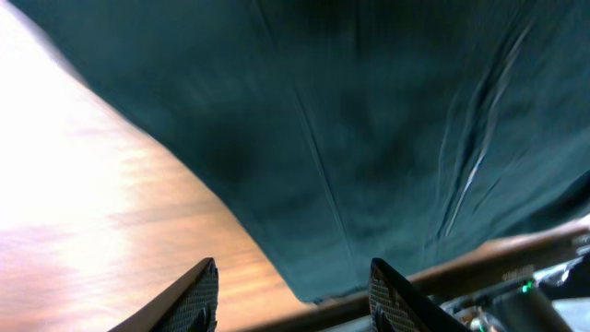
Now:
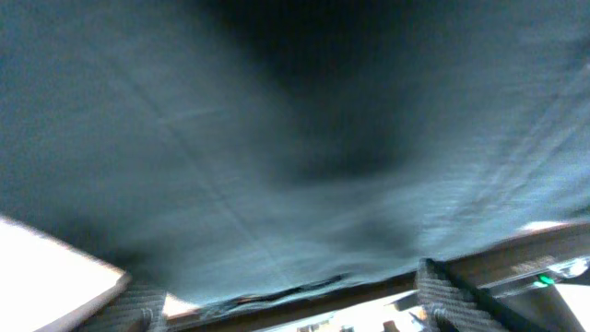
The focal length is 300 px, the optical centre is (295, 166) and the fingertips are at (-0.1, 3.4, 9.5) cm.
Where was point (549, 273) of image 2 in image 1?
[534, 280]
